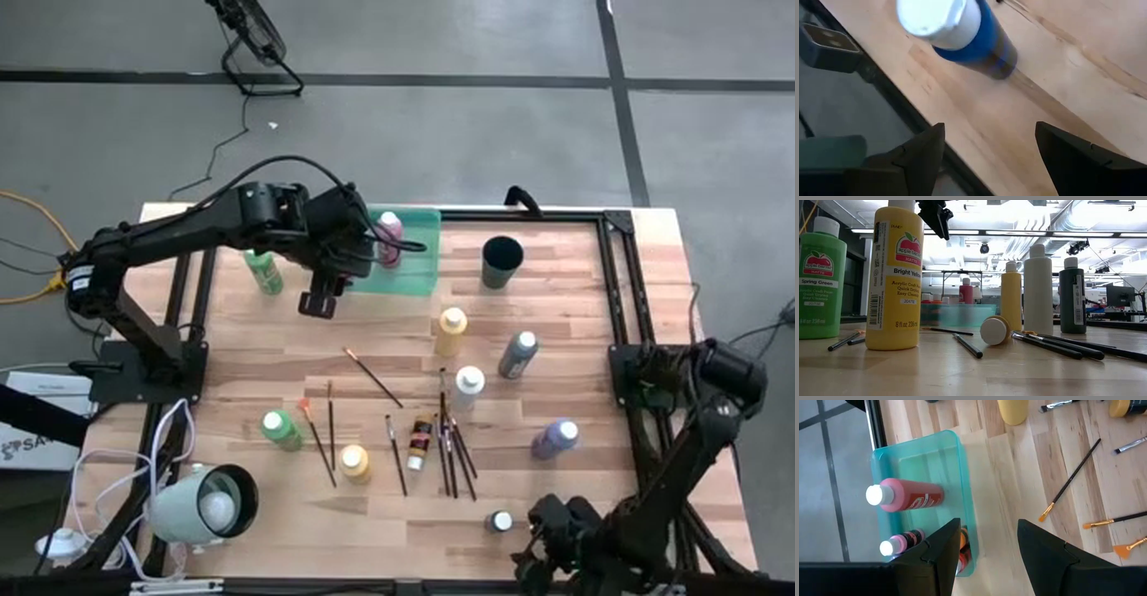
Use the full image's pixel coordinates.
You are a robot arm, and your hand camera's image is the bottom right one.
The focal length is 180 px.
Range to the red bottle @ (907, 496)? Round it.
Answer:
26 centimeters
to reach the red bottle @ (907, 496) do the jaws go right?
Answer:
no
